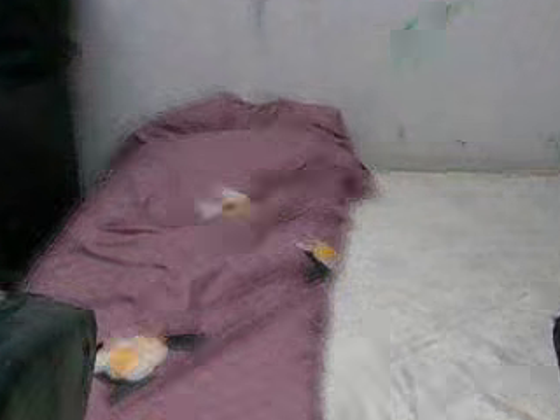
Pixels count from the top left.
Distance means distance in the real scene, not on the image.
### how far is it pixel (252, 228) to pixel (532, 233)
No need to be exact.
roughly 44 cm

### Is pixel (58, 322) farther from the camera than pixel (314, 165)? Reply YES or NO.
NO

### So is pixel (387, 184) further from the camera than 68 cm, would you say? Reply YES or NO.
YES

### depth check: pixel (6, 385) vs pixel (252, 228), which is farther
pixel (252, 228)

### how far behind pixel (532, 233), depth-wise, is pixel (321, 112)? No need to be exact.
roughly 24 cm

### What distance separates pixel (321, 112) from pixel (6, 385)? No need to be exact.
roughly 131 cm

